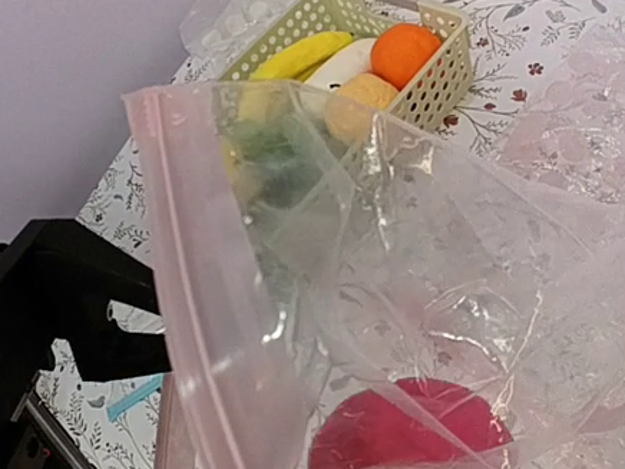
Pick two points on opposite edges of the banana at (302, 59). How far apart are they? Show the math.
Physical size: about 3.8 cm
Opposite edges: (292, 43), (311, 74)
Apparent size = sqrt((311 - 292)^2 + (74 - 43)^2) = 36 px
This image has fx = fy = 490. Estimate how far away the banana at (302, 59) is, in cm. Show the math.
Depth = focal length * physical size / apparent size = 490 * 3.8 / 36 = 51.7 cm
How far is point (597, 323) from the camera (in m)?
0.277
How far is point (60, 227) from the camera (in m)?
0.165
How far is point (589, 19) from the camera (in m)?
0.389
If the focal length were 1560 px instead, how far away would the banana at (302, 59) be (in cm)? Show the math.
Depth = focal length * physical size / apparent size = 1560 * 3.8 / 36 = 164.7 cm
